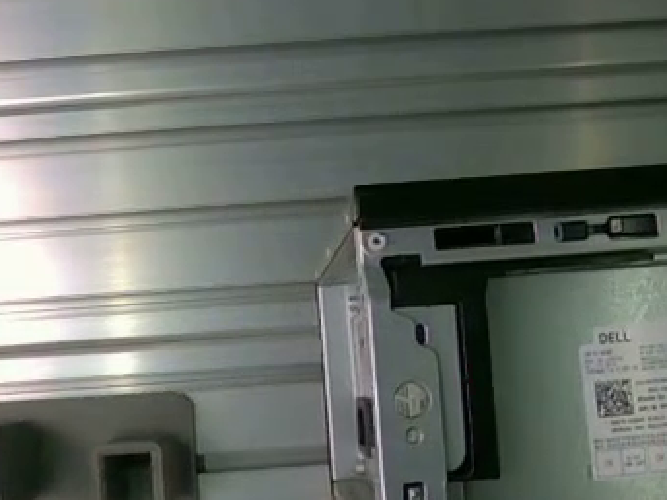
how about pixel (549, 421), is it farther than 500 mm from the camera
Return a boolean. false
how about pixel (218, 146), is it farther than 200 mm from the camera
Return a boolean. true
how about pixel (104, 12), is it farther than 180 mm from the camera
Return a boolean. true
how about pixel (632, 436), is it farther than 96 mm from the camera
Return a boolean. true
